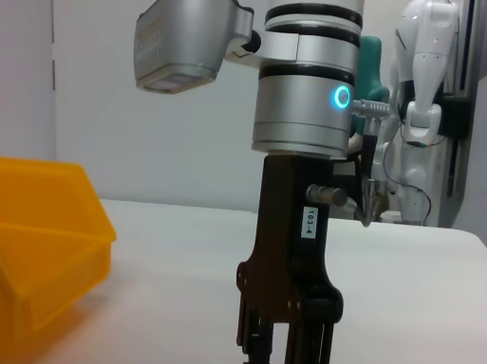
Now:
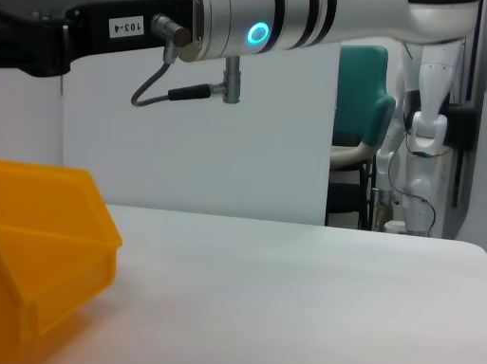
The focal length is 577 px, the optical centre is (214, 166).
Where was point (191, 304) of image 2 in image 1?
[187, 297]
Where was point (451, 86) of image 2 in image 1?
[445, 76]
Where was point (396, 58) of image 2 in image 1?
[390, 48]
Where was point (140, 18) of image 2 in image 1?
moved
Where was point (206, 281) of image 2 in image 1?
[202, 273]
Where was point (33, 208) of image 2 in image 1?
[26, 203]
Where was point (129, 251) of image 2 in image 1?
[124, 245]
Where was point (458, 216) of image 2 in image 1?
[454, 205]
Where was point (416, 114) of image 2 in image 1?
[410, 104]
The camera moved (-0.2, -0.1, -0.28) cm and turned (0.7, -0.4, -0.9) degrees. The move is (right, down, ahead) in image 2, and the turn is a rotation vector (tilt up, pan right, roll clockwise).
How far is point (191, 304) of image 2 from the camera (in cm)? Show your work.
Same point in image 1: (187, 297)
Lens distortion: small
Without the rotation = (187, 297) rotated by (-0.7, 0.4, 0.9) degrees = (189, 304)
Disparity in x = 189 - 191 = -2 px, too small to triangulate
Estimated depth ≈ 52.5 cm
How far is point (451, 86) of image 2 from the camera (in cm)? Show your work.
Same point in image 1: (445, 76)
Lens distortion: small
Without the rotation = (445, 76) rotated by (-0.7, 0.4, 0.9) degrees = (451, 87)
Disparity in y = 87 - 86 = 1 px, too small to triangulate
Estimated depth ≈ 181.3 cm
